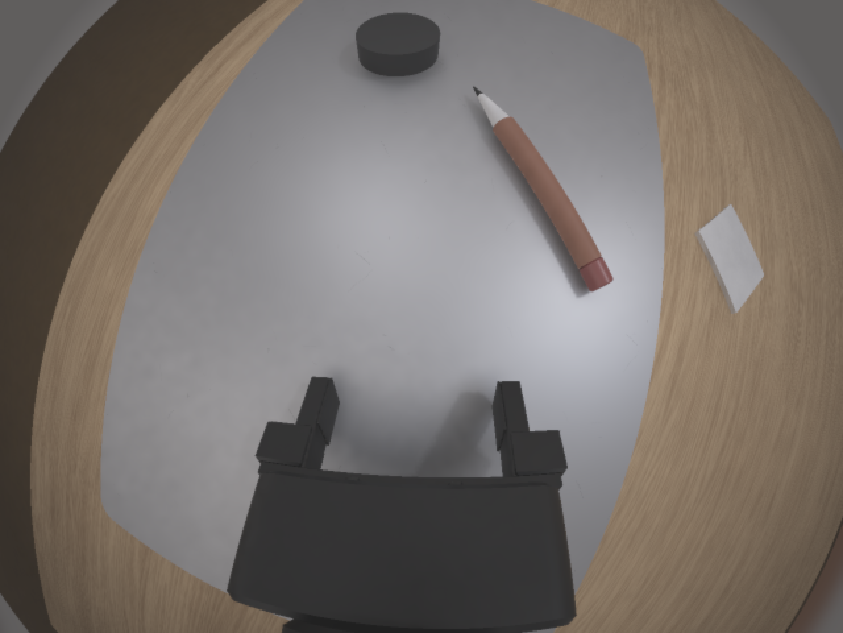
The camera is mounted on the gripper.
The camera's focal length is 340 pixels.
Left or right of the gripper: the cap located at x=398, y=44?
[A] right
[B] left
[B]
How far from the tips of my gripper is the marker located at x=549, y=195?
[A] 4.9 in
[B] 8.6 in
[A]
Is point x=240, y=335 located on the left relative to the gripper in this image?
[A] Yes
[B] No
[A]
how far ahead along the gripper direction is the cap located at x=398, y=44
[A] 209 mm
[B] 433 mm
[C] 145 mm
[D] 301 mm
[C]
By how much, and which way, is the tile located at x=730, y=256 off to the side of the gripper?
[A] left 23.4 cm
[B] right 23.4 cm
[B]
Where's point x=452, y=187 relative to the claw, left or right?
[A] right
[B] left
[A]
